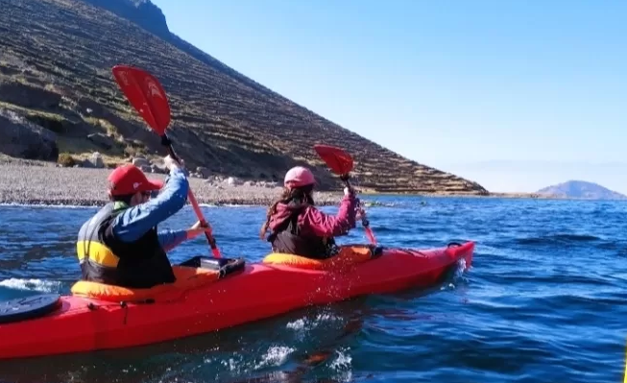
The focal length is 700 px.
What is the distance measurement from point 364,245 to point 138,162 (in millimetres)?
24671

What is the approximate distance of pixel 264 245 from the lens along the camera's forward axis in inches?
538

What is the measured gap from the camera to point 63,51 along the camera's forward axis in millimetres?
59633

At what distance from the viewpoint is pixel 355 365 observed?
5.69 m

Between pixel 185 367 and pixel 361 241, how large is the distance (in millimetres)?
10244

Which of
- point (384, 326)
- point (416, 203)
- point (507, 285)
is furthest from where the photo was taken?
point (416, 203)

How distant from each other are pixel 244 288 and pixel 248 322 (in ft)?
1.10

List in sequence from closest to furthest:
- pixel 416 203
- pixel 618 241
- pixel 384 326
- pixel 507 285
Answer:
pixel 384 326, pixel 507 285, pixel 618 241, pixel 416 203

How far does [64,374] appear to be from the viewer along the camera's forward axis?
17.2 feet

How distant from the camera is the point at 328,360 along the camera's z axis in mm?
5791

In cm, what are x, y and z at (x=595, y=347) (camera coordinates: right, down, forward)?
(260, 144, 631)

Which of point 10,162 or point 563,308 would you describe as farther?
point 10,162

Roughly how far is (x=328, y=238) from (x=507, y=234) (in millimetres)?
11560

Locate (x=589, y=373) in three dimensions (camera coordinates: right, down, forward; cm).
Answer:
(219, 145, 545)

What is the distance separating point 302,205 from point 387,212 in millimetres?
21431

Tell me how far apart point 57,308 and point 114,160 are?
28.1m

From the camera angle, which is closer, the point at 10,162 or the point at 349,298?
the point at 349,298

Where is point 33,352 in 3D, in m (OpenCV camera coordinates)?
(-2.19, 1.26, 5.54)

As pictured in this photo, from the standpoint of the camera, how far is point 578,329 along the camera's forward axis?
7.11 metres

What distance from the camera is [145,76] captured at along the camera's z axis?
8261 millimetres

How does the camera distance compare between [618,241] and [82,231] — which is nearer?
[82,231]

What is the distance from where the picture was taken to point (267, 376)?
17.5 feet

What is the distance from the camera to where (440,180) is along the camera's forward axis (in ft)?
225
